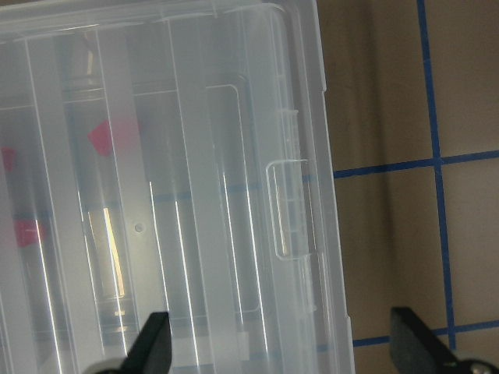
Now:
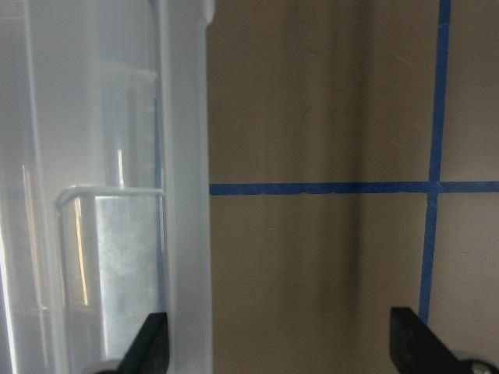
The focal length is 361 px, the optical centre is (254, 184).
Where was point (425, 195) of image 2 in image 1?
[432, 167]
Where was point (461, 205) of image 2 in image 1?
[457, 171]
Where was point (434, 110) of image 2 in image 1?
[429, 112]
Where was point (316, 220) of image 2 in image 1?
[363, 192]
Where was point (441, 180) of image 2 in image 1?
[441, 156]
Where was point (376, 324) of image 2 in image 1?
[413, 259]
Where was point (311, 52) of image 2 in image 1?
[346, 87]
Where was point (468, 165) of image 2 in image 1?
[457, 144]
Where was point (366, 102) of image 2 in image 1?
[385, 113]
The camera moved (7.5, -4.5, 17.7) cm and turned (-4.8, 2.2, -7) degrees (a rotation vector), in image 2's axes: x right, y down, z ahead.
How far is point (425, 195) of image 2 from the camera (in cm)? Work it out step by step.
Same point in image 1: (432, 167)
Lens distortion: small
With the camera's turn undone = (432, 167) rotated by (4.8, -2.2, 7) degrees = (418, 158)
Parallax in y = 158 − 195 = -37 px
Pixels from centre = 158 − 184 = -26 px
Depth = (focal length × move down − pixels from centre × move ahead) / parallax = (361 × (-4.5) − (-26) × 17.7) / (-37) = (-1624.5 − (-460.2)) / (-37) = -1164.3 / (-37) = 31.5 cm
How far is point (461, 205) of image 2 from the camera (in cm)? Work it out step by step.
Same point in image 1: (457, 171)
Lens distortion: small
With the camera's turn undone = (457, 171) rotated by (4.8, -2.2, 7) degrees = (442, 165)
Parallax in y = 165 − 205 = -40 px
Pixels from centre = 165 − 184 = -19 px
Depth = (focal length × move down − pixels from centre × move ahead) / parallax = (361 × (-4.5) − (-19) × 17.7) / (-40) = (-1624.5 − (-336.3)) / (-40) = -1288.2 / (-40) = 32.2 cm
